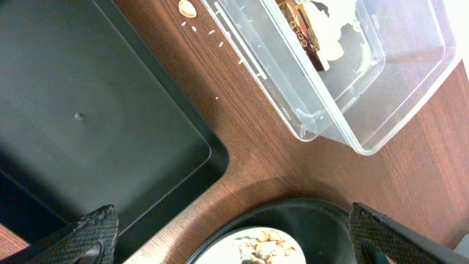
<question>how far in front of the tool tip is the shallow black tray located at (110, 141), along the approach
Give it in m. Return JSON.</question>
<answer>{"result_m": 0.148}</answer>
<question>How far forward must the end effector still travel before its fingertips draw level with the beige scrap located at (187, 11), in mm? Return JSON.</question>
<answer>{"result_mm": 217}</answer>
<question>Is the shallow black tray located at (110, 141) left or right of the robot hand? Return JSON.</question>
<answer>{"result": "left"}</answer>
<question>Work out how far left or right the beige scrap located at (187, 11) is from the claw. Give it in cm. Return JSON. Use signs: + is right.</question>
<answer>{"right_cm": -5.1}</answer>
